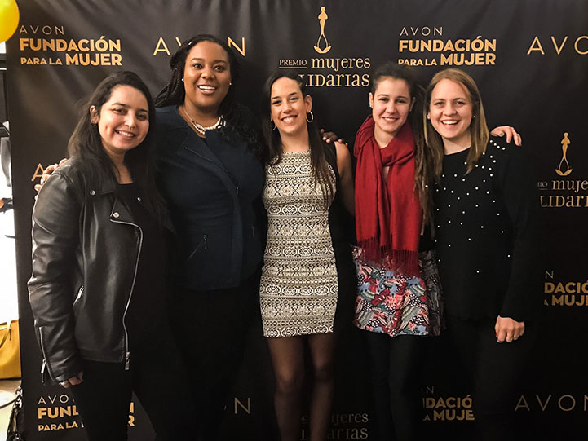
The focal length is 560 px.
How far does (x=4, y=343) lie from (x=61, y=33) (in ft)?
6.43

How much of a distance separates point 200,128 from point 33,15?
0.96 metres

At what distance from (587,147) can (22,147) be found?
8.96 ft

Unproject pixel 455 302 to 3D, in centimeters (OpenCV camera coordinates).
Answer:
(69, 35, 237)

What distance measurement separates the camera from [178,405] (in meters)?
2.24

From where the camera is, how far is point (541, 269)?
7.40ft

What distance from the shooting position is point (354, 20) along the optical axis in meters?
2.66

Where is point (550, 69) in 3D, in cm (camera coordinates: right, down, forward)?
(124, -73, 270)

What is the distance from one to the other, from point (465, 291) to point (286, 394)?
924 millimetres

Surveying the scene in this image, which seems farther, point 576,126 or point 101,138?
point 576,126

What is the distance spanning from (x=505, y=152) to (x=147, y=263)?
1.51 m

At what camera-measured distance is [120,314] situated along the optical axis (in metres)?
2.16

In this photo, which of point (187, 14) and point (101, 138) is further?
point (187, 14)

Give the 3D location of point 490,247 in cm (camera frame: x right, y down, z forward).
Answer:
(81, 11, 230)

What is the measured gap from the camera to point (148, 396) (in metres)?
2.22

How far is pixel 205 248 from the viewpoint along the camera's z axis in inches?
95.7

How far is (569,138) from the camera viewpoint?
2.74 meters

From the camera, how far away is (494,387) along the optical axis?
7.59ft

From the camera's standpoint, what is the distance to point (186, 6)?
263cm

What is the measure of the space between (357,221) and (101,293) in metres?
1.14
